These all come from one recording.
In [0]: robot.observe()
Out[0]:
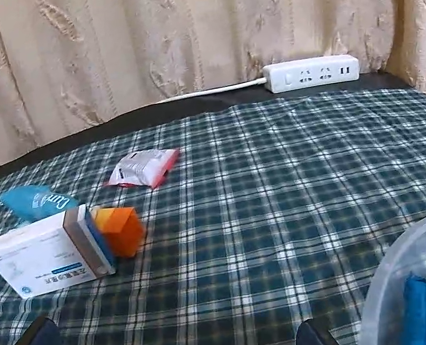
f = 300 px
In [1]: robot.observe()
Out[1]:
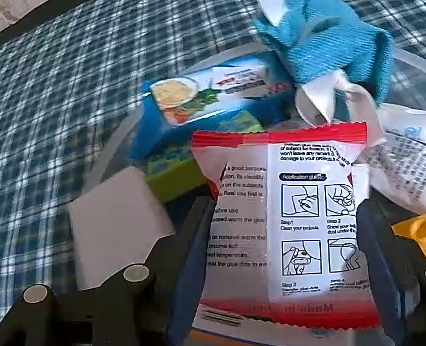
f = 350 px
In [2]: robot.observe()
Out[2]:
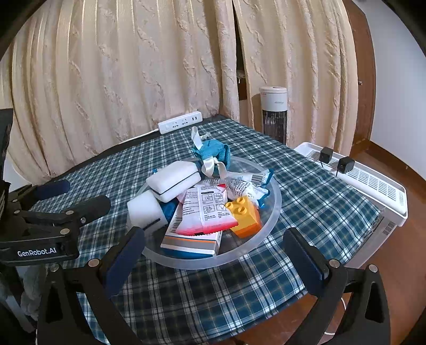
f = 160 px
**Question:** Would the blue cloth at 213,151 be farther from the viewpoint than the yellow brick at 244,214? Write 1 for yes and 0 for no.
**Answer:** 1

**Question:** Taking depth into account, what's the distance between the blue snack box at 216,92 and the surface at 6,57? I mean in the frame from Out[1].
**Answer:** 43.6 centimeters

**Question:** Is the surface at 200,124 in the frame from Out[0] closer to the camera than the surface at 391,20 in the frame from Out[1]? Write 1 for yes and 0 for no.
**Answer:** 0

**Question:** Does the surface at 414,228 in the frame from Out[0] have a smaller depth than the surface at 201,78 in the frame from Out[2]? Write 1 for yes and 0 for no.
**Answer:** 1

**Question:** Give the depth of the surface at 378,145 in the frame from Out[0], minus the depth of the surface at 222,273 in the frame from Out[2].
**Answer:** 15.3 centimeters

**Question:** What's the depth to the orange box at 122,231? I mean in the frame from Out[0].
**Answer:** 23.2 centimeters

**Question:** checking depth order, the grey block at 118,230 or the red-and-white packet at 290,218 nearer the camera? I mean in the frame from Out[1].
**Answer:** the red-and-white packet

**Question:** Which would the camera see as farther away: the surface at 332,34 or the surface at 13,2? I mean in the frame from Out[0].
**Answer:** the surface at 332,34

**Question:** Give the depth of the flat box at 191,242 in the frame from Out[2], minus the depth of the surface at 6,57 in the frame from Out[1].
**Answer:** -28.9 centimeters

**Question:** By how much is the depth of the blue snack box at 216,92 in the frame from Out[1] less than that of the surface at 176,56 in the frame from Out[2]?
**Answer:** 29.0 centimeters

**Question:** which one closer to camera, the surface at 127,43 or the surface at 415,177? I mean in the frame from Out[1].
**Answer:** the surface at 415,177

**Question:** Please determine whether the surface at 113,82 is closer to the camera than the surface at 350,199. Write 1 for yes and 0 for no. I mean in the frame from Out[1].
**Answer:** 0

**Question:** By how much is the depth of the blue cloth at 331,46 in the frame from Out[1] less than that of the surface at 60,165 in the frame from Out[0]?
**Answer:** 32.8 centimeters

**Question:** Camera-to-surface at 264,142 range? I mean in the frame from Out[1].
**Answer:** 12.2 centimeters

